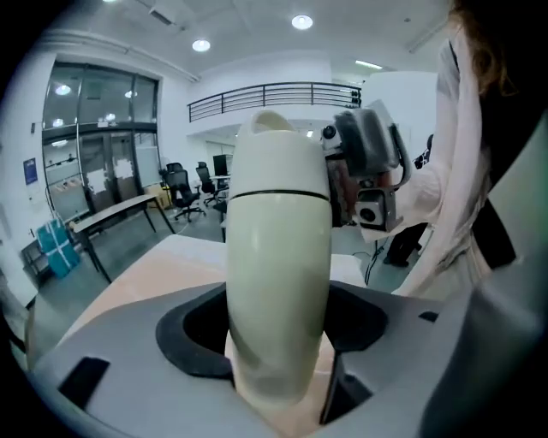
How far is pixel 204,165 from me, looking through this camera in m? A rough figure will do.
Roughly 3.0 m.
How far is pixel 218,235 from me, looking through this camera in m? A rough figure will do.
Roughly 1.9 m.
How far is pixel 345,281 from me, looking through this camera in m? A rough figure will do.
Roughly 0.3 m.
How far is pixel 182,276 from me, looking through this camera in m? A rough figure will do.
Roughly 0.3 m.
How far is pixel 347,263 from me, looking through this camera in m? A rough figure will do.
Roughly 0.3 m.
How far is pixel 200,173 from me, looking through this camera in m? A rough figure will do.
Roughly 2.9 m.
Can you tell how far pixel 206,212 is from the camera in m? A rough figure will do.
Roughly 2.8 m.
If you stretched a string from pixel 182,276 straight to pixel 347,263, how long would it be in m? A rough figure will do.
Roughly 0.5 m.
